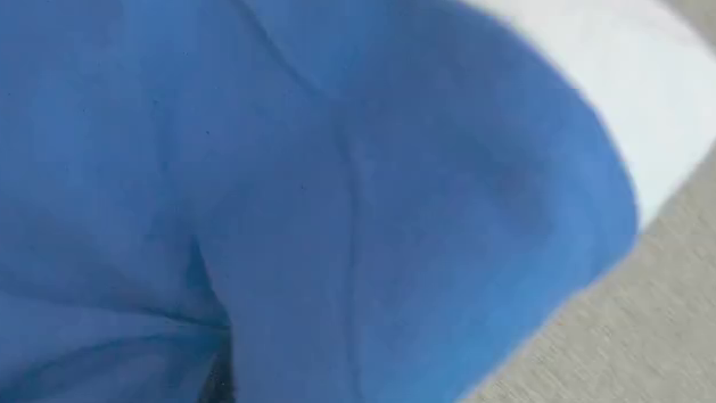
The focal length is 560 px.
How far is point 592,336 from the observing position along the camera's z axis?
0.219 metres

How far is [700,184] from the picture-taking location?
0.250 m

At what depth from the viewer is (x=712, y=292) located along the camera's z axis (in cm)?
25.2

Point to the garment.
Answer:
[74,166]

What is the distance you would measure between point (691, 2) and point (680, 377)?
0.147 metres

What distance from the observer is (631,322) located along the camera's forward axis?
0.228 m

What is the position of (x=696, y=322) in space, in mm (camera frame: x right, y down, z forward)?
(135, 50, 247)

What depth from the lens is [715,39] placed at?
0.844ft

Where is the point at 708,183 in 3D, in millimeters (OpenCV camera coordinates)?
(138, -5, 252)

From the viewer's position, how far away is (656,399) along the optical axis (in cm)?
23.4

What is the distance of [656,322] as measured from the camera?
23.5 cm

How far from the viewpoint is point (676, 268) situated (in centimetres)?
24.1
